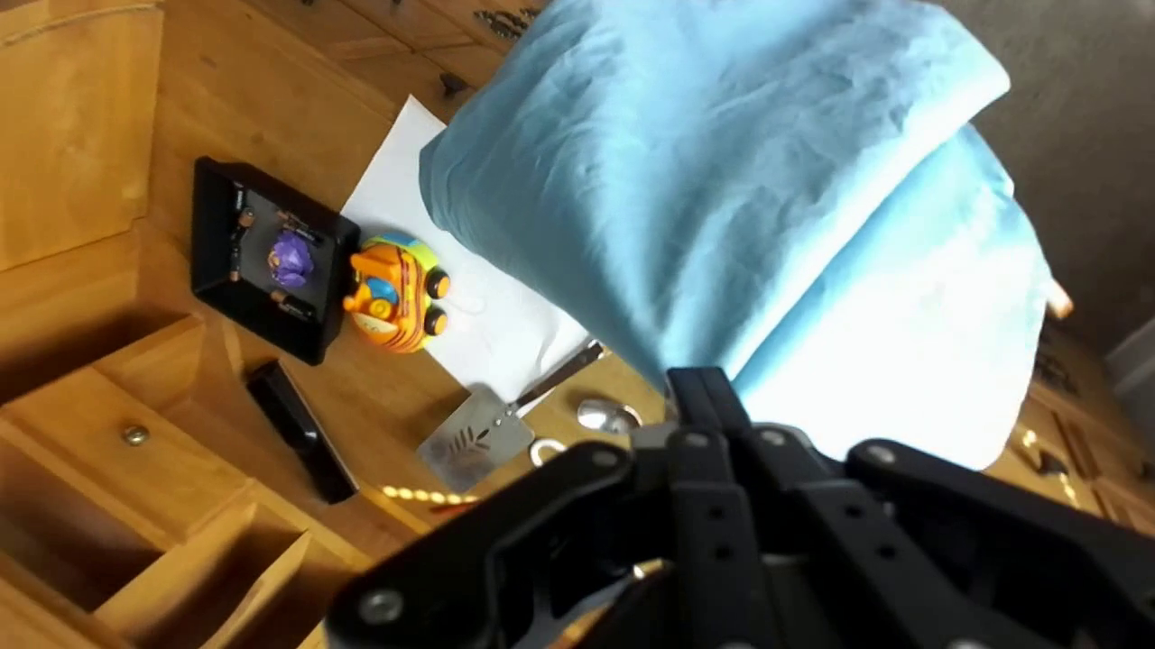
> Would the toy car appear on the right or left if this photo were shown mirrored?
right
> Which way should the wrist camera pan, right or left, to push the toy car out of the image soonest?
right
